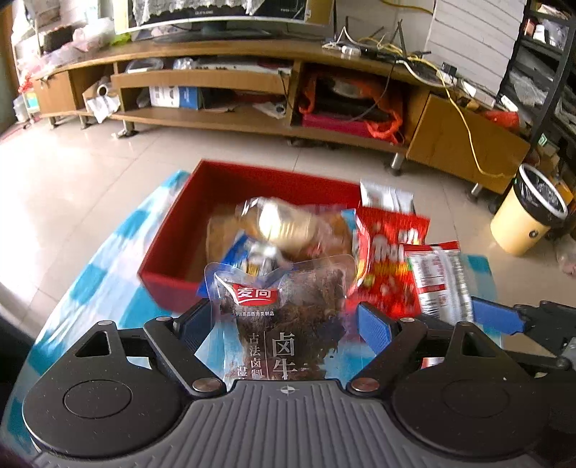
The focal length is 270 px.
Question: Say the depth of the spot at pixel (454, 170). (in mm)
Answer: ~768mm.

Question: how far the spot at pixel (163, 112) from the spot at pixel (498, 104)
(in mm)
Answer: ~1264mm.

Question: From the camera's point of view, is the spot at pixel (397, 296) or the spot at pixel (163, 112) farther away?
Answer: The spot at pixel (163, 112).

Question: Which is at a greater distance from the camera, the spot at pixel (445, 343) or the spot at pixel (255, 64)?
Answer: The spot at pixel (255, 64).

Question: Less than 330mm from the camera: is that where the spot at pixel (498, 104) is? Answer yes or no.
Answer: No.

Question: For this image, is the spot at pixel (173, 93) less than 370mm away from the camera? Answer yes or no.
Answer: No.

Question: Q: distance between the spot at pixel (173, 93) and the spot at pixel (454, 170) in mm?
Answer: ~1052mm.

